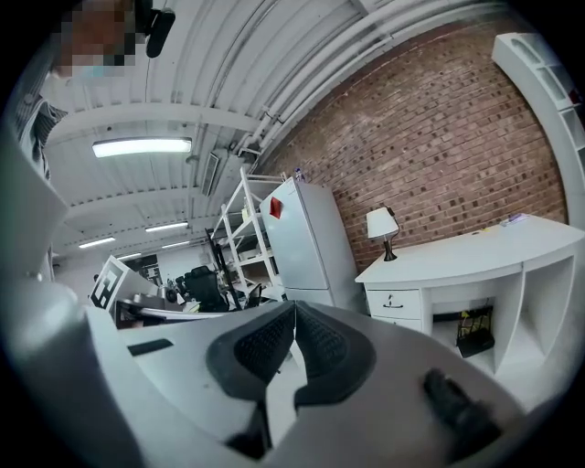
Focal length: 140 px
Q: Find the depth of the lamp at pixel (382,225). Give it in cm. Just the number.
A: 82.9
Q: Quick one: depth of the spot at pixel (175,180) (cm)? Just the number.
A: 232.1
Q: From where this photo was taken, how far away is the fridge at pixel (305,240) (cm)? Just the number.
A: 101.3
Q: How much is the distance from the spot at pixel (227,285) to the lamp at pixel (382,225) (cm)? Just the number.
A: 304.6
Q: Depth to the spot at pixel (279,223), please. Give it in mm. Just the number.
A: 1198
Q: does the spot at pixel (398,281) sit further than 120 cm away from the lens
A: No.
